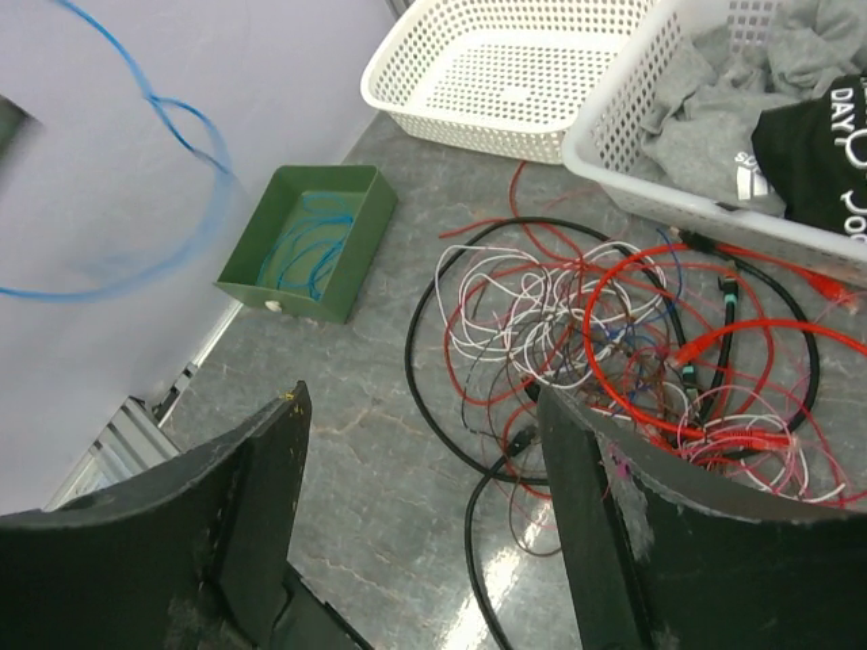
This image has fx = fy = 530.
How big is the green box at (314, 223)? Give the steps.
Actual size ≈ 20.7 cm
Edge pixels: (278, 309), (338, 167)
Size in the image = √((338 - 278)² + (309 - 167)²) = 154 px
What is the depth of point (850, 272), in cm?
40.7
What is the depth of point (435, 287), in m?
0.612
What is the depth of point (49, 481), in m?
0.710
